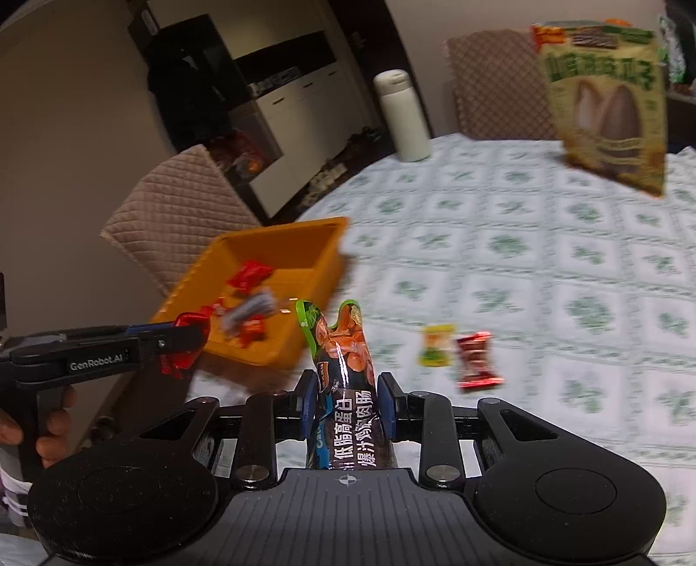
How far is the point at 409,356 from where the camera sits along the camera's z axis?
0.31 meters

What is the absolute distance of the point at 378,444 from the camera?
0.11 metres

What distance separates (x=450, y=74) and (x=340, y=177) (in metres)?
1.53

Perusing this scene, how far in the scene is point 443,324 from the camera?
315 mm

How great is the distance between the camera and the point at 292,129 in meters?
2.23

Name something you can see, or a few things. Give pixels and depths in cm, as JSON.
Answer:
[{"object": "sausage stick", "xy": [343, 383], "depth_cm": 13.4}]

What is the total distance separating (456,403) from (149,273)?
87.4cm

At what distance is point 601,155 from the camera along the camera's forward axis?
34.0 centimetres

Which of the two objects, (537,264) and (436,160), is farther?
(436,160)

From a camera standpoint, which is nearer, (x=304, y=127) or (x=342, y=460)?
(x=342, y=460)

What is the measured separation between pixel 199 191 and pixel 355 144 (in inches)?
86.67

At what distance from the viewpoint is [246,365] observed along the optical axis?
384mm

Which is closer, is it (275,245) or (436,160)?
(275,245)

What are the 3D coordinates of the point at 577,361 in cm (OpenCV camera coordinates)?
(20.1, 5.2, 23.0)

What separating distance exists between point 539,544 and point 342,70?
3.35m

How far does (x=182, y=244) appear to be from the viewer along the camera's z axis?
901 millimetres

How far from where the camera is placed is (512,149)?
0.50 metres

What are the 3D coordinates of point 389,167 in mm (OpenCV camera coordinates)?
(84, -267, 608)
